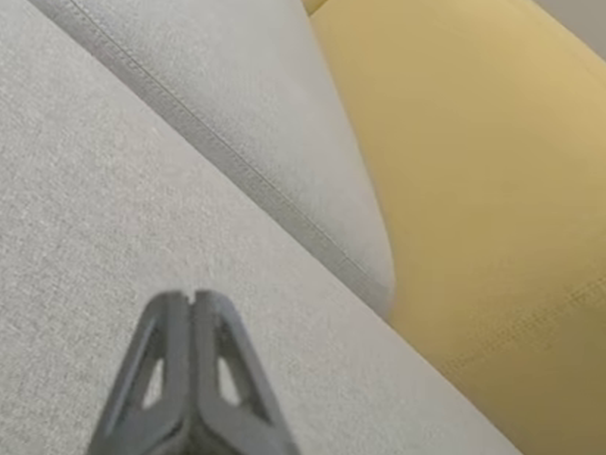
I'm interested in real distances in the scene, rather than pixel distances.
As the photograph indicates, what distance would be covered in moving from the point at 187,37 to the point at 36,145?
0.402 metres

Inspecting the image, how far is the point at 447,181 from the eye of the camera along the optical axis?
3.276ft

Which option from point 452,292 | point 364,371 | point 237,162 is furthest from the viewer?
point 452,292

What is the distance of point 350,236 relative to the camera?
2.573 feet

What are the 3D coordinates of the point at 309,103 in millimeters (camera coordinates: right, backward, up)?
(6, -873, 146)

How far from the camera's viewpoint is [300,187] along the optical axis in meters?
0.736

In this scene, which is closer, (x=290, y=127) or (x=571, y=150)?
(x=290, y=127)

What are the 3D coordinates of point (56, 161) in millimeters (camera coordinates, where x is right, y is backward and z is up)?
(-109, -309, 30)

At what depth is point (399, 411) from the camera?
44.9 cm

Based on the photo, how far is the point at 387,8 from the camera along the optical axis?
145.3cm

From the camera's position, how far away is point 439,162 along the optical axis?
1.037 metres

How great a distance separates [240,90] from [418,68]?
581 mm

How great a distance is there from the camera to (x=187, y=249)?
1.169 ft

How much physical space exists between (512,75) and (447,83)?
110mm

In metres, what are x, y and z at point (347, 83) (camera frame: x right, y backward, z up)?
(0.078, -1.356, 0.263)

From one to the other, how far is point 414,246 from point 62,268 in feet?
2.389

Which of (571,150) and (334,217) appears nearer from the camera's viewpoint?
(334,217)

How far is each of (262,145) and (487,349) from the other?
13.41 inches

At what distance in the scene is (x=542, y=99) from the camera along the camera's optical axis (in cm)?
99.3

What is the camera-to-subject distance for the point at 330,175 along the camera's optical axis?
0.804 meters

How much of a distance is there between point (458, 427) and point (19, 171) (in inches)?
14.69

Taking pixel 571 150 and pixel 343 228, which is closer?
pixel 343 228

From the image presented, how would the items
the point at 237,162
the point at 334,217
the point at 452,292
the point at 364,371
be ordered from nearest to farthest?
the point at 364,371, the point at 237,162, the point at 334,217, the point at 452,292
